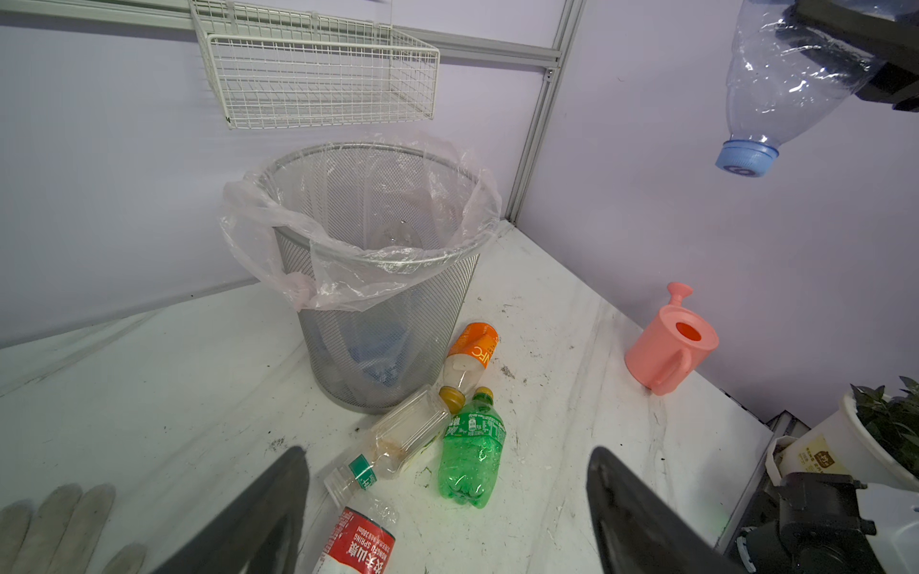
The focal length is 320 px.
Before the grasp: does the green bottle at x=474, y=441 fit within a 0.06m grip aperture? No
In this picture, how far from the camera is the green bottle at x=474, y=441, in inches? It's about 16.3in away.
